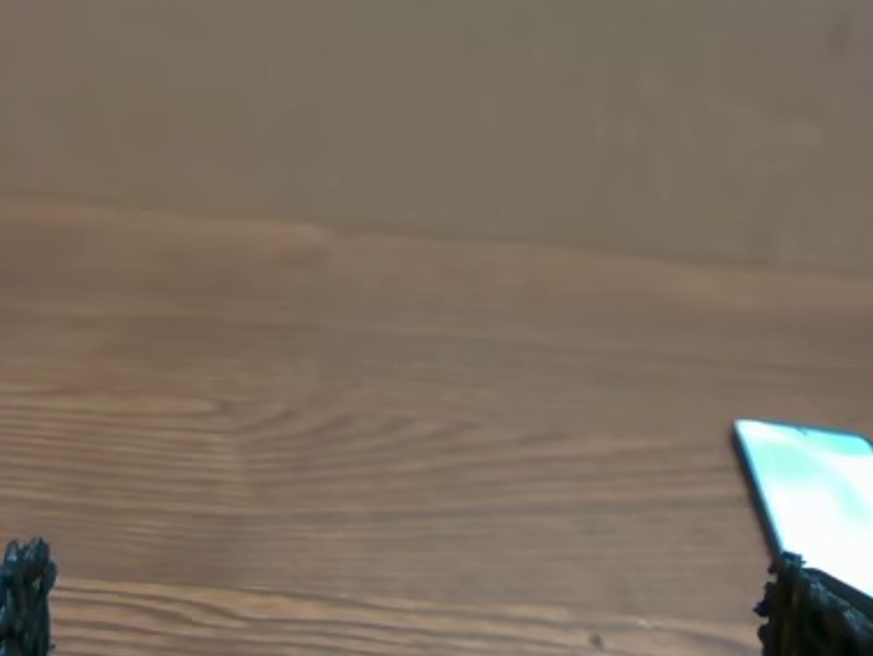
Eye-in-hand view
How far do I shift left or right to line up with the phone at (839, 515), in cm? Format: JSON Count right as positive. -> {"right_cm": 20.3}
